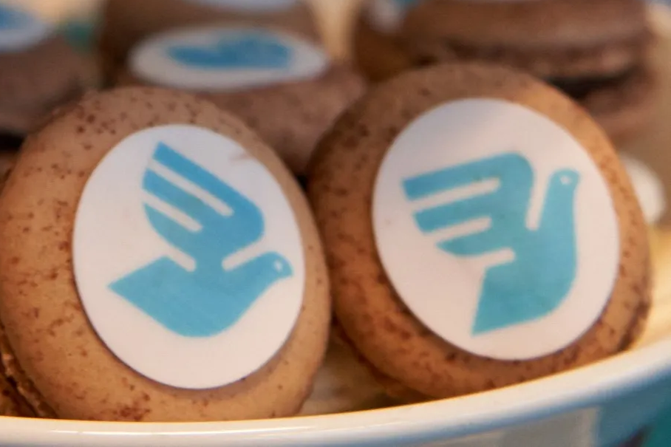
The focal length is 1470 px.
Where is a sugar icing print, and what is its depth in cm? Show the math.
Location: (495, 229)
Edge pixels: (421, 116), (570, 343)
Span in pixels = √((570 − 421)² + (343 − 116)²) = 272 px
Real span ≈ 3.6 cm
Distance = focal length × real span / span in pixels = 1470 × 3.6 / 272 = 19.5 cm
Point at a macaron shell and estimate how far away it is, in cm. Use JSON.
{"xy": [53, 298], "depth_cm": 17.6}
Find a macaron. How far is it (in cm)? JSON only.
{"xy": [145, 268], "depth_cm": 18.0}
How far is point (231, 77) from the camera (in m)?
0.239
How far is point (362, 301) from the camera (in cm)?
19.1
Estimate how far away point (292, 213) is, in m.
0.192
